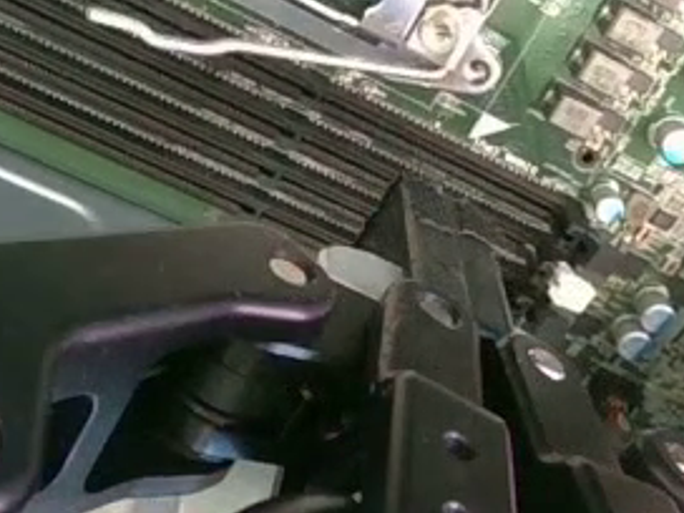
which of the spot at pixel <64, 471> and the spot at pixel <486, 262> does the camera see from farther away
the spot at pixel <486, 262>
If you measured from the camera, how much farther would the spot at pixel <61, 1> be than the spot at pixel <446, 242>?
2.3 in
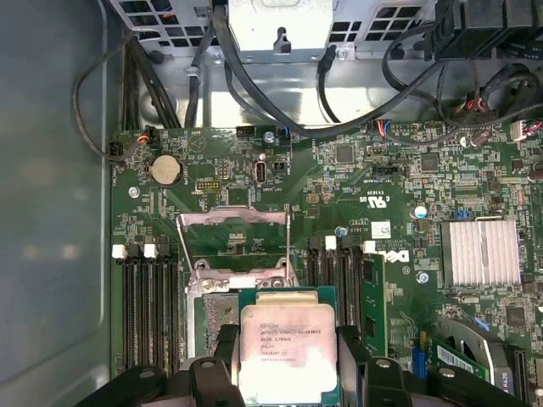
which of the spot at pixel <51, 252> and the cpu cover at <233, 242> does the camera see from farther away
the cpu cover at <233, 242>
